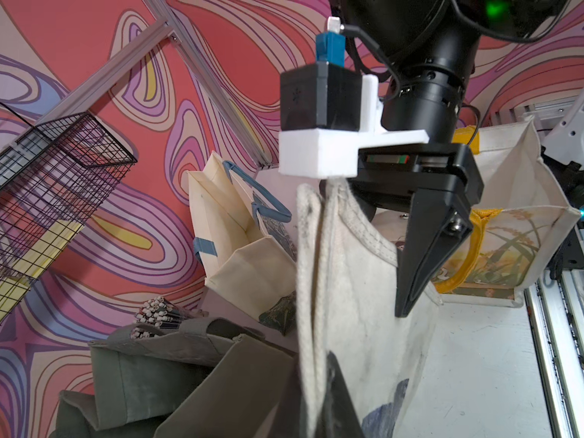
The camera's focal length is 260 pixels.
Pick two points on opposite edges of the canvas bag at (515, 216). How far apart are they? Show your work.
True size ~ 25.9 cm
Endpoints: (489, 303), (539, 141)
Apparent size = sqrt((539 - 489)**2 + (303 - 141)**2) = 170 px
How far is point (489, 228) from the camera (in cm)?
29.8
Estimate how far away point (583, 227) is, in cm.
44.5
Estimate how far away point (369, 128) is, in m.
0.131
